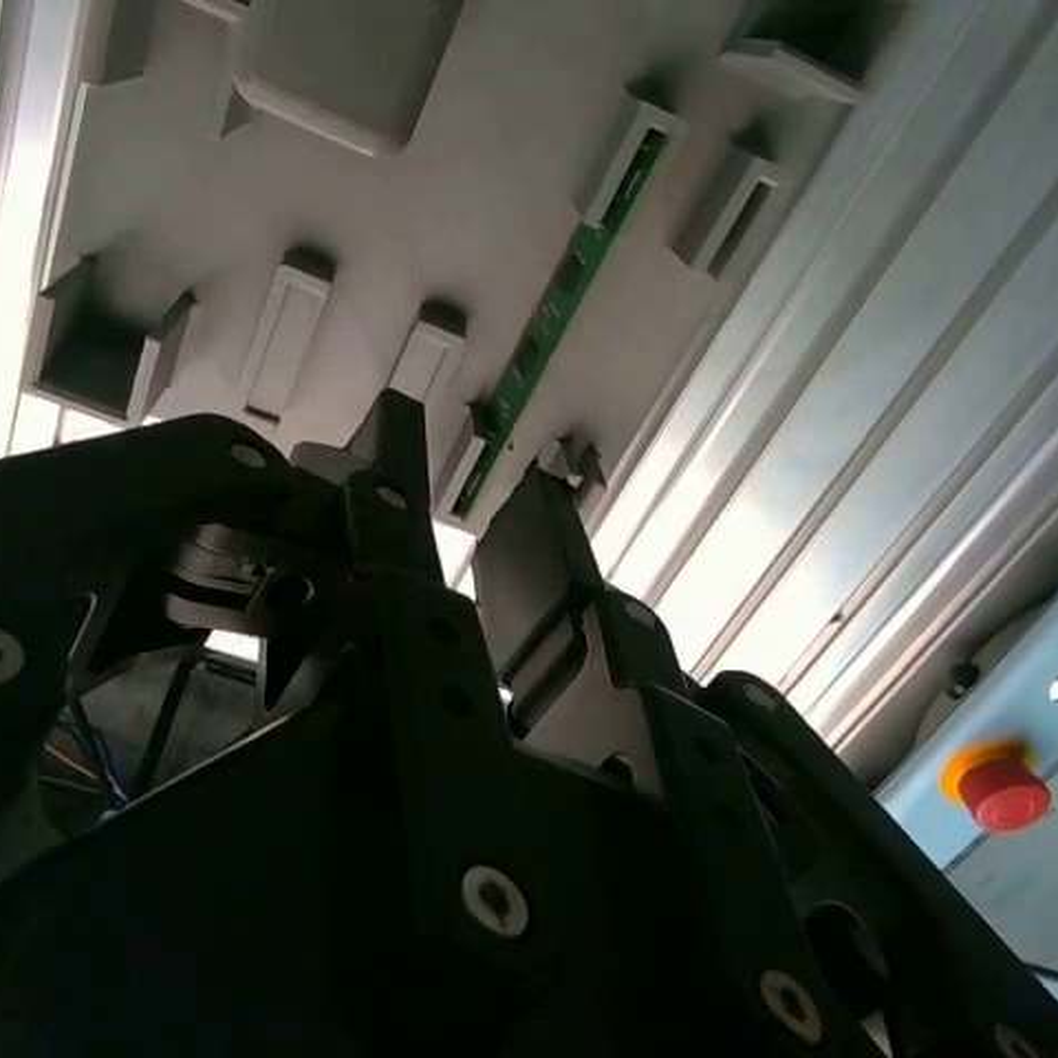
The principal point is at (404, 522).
Locate the red stop button in 3D relative to the camera. Output x, y, z in cm, where the axes are x right, y down, z forward.
Answer:
(22.6, 10.2, 33.4)
Find the ram in the camera frame (x right, y down, z forward) and report its coordinates in cm.
Answer:
(5.1, -7.7, 27.4)
